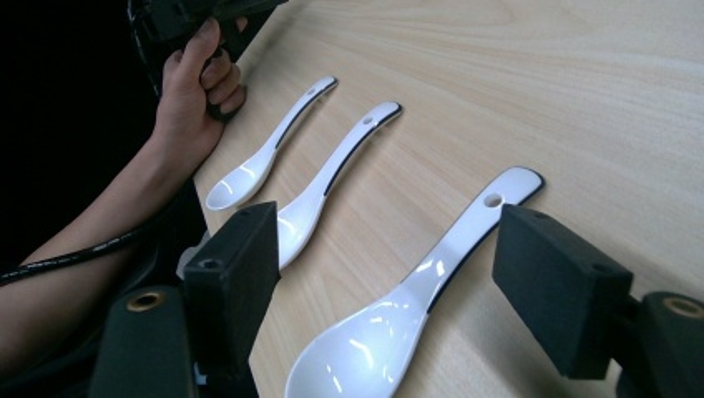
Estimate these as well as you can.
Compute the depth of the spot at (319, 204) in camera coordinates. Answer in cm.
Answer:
20.5 cm
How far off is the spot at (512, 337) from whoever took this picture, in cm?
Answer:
12.4 cm
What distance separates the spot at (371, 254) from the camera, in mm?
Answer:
180 mm
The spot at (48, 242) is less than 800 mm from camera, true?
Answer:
yes
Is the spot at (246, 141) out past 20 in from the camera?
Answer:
no
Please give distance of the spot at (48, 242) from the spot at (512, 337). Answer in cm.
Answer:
40.8 cm
